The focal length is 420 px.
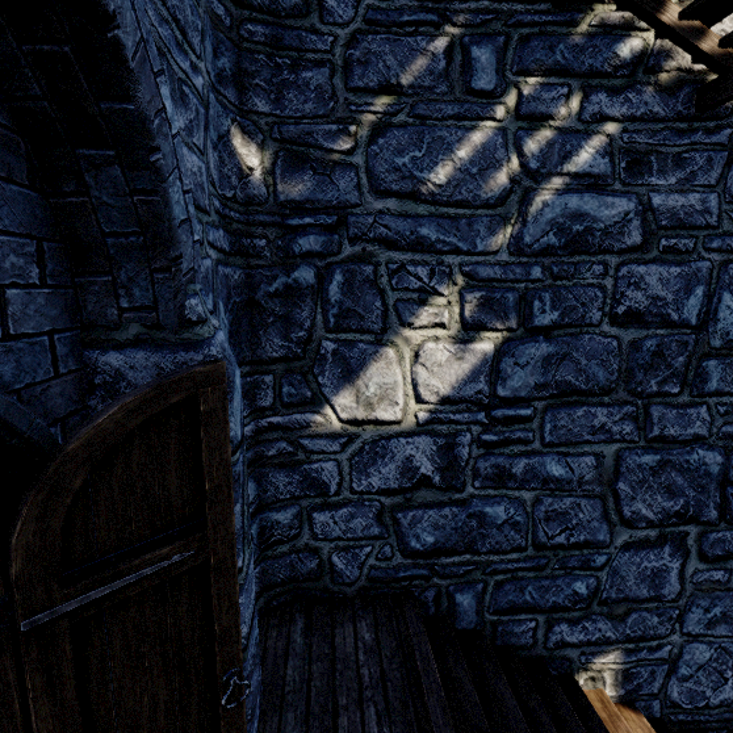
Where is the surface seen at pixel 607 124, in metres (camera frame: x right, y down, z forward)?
(2.01, -2.03, 3.50)

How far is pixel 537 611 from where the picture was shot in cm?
435

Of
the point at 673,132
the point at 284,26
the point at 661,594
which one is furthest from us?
the point at 661,594

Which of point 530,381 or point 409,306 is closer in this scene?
point 409,306

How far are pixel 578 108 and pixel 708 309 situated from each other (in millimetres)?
2147

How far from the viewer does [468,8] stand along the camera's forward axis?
3.22 m

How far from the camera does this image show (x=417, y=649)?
3.52 m

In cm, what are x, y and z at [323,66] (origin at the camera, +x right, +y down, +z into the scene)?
(-34, -237, 320)

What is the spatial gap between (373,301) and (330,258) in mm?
519

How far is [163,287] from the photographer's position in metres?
1.86

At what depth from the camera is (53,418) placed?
170 cm

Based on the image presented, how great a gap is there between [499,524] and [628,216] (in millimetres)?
3014

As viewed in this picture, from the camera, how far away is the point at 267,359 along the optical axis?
354 cm

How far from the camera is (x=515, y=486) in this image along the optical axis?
13.3ft

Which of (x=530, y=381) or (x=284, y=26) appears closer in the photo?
(x=284, y=26)

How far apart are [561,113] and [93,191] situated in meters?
3.54

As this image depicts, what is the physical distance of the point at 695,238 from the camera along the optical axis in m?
3.76

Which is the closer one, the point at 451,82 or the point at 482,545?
the point at 451,82

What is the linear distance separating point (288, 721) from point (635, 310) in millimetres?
4247

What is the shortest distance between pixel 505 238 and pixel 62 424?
3371 mm

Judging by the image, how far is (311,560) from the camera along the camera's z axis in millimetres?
4014

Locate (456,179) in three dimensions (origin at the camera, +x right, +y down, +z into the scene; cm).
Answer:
(75, -157, 347)

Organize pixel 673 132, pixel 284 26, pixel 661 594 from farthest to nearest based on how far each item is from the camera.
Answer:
pixel 661 594
pixel 673 132
pixel 284 26
